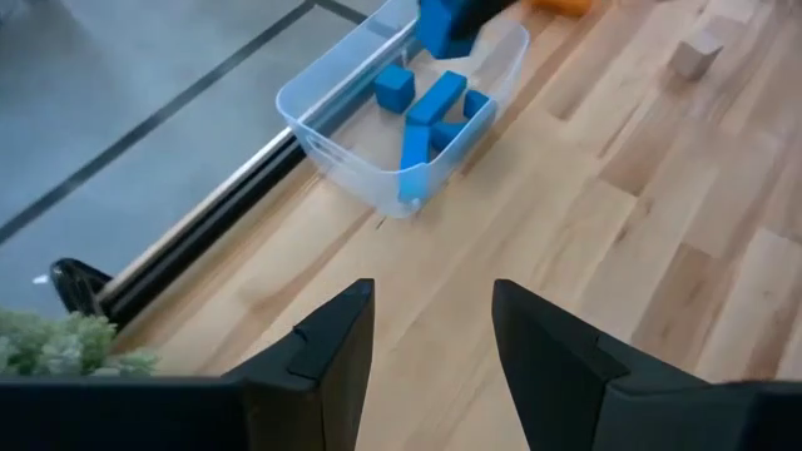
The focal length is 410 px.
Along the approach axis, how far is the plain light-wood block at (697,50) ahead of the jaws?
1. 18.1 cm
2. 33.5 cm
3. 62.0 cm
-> 2.
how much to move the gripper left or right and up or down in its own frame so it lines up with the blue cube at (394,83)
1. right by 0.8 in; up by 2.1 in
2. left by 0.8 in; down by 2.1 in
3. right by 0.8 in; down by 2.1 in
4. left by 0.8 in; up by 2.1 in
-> 4.
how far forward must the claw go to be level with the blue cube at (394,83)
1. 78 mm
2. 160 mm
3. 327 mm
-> 3.
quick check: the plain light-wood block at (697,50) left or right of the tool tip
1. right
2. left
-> 1.
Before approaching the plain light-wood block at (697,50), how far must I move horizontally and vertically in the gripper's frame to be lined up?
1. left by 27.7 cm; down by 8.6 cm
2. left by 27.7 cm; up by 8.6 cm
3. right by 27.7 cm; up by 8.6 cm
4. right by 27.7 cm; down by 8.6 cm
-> 3.
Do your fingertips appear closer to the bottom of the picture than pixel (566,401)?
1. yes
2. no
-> 2.
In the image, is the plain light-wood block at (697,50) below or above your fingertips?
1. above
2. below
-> 1.
